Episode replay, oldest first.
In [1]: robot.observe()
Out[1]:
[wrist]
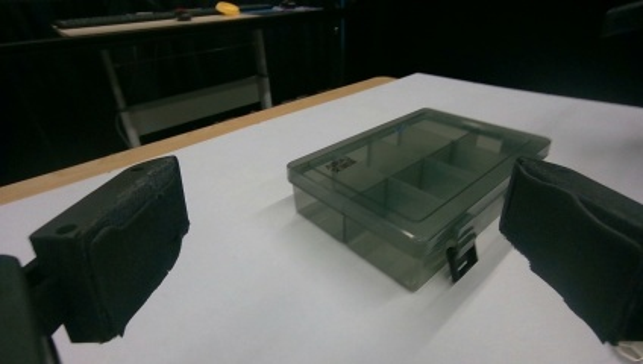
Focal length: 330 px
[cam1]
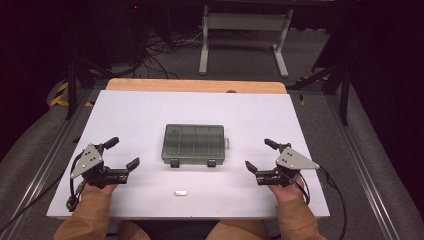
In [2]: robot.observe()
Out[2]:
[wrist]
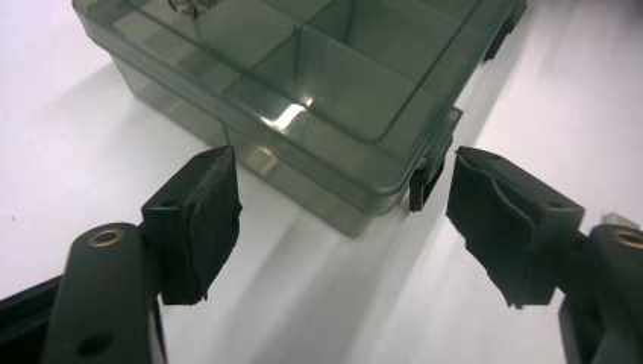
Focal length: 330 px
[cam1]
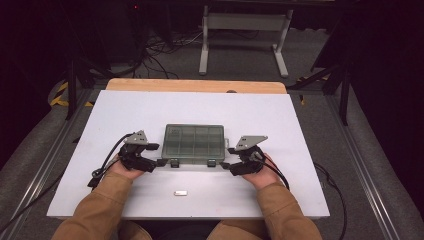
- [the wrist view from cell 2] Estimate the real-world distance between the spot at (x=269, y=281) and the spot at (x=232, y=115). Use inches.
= 2.3
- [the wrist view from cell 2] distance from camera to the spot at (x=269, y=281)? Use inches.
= 4.7
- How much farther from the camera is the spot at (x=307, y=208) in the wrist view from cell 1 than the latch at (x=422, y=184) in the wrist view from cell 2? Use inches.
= 5.9
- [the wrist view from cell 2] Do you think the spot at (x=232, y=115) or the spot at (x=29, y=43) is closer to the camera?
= spot at (x=232, y=115)
